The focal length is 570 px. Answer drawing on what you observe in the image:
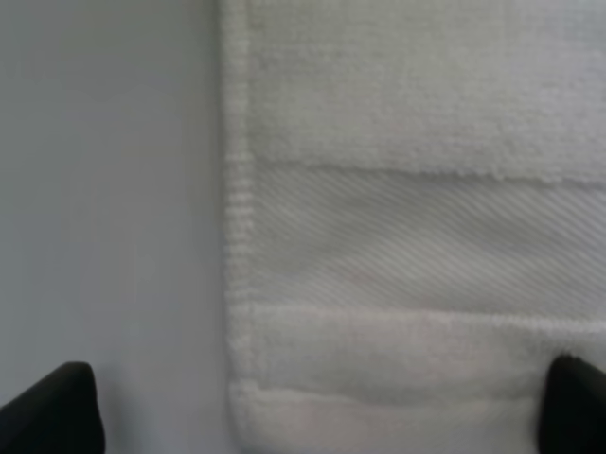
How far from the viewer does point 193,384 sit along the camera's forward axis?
0.131m

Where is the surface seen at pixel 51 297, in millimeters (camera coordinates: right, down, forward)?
(-54, 15, 126)

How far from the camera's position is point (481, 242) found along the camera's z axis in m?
0.110

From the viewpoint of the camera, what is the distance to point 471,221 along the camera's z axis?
0.358ft

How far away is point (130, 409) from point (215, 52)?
8.4 cm

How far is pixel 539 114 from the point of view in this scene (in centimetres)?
10.0

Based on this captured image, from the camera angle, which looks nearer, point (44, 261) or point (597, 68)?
point (597, 68)

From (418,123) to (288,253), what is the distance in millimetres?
36

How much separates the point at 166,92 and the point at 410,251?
0.056m

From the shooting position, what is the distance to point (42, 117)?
110mm

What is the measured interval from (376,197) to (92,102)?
57mm

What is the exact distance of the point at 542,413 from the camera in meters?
0.120

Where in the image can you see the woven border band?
(417, 228)

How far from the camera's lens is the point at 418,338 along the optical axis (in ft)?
0.389

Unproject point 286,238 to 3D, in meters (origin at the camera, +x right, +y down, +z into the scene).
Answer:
(-0.003, 0.002, 0.114)

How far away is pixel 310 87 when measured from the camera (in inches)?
4.02

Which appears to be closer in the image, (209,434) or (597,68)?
(597,68)
